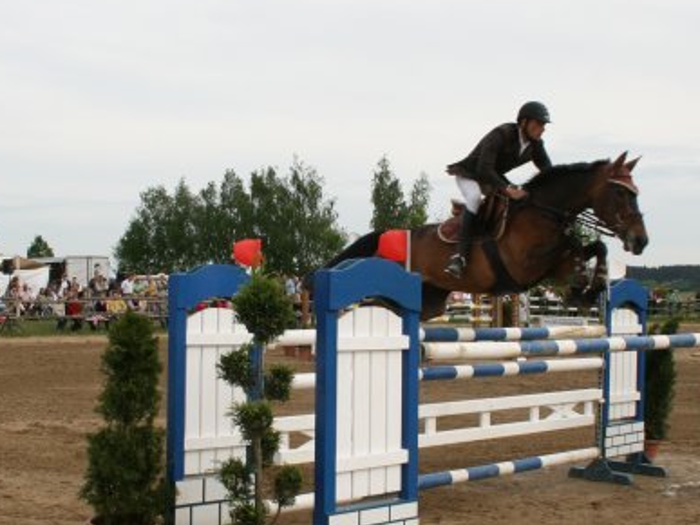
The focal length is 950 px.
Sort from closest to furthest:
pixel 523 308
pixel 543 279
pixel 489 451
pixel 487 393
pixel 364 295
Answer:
pixel 364 295 → pixel 543 279 → pixel 489 451 → pixel 487 393 → pixel 523 308

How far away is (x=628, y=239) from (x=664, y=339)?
1249 mm

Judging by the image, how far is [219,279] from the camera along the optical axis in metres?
4.64

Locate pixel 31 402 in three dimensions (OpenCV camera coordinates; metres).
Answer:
(-3.47, 1.53, 10.18)

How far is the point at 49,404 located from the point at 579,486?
5884mm

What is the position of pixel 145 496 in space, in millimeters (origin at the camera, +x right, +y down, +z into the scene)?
(-912, 1046, 4171)

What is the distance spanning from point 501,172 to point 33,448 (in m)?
4.34

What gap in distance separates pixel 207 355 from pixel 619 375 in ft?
12.4

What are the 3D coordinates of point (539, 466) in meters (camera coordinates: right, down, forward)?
(1.20, 1.29, 5.99)

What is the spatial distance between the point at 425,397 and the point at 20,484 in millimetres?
6534

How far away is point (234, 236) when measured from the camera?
54.2 metres

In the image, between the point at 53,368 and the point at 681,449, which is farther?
the point at 53,368

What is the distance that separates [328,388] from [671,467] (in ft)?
15.4

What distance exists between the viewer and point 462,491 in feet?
21.6

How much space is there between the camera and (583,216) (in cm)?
579

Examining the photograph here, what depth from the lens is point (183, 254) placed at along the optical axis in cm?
5894

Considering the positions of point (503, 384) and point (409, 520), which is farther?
point (503, 384)

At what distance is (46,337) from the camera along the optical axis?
1997cm

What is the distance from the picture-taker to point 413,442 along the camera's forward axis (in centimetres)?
422

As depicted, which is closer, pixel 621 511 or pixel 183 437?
pixel 183 437

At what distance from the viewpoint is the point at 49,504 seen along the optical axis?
561 cm

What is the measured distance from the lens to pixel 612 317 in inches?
273

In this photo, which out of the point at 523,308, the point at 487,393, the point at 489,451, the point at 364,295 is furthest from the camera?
the point at 523,308
